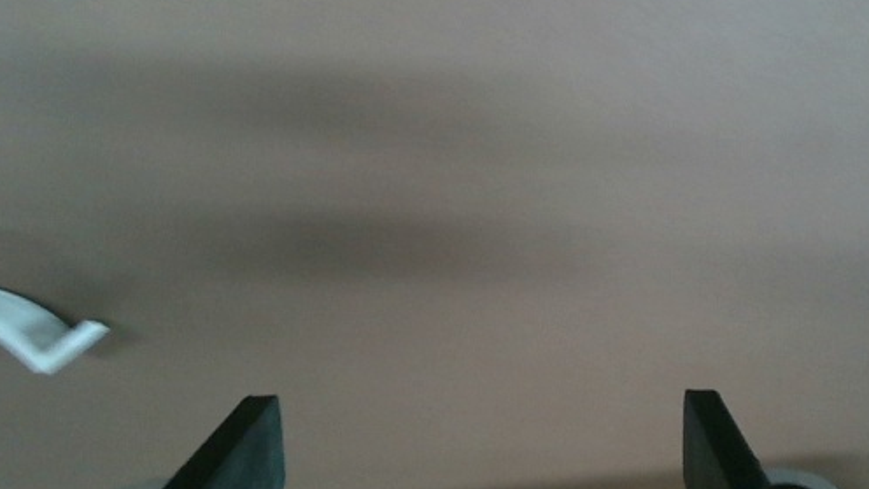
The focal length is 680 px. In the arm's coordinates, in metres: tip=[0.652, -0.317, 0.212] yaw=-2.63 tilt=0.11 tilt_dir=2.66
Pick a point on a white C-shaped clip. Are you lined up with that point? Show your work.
White C-shaped clip: at (30, 333)
Going straight down, the gripper lands at: (486, 191)
Gap right in the image ≈ -0.245 m
Gap up in the image ≈ -0.065 m
Image right, in the arm's axes = (cos(yaw), sin(yaw)) = (cos(-2.63), sin(-2.63)) = (-0.872, -0.490)
Image up, in the arm's axes = (-sin(yaw), cos(yaw)) = (0.490, -0.872)
Move = gap right × image right + gap up × image up = -0.245 × (-0.872, -0.490) + (-0.065) × (0.490, -0.872) = (0.182, 0.177) m
New position = tip + move = (0.652, -0.317) + (0.182, 0.177) = (0.834, -0.140) m
Length of the move = √(0.182² + 0.177²) = 0.254 m
Lined up (within 0.02 m)? 0.254 ≥ 0.02, so no
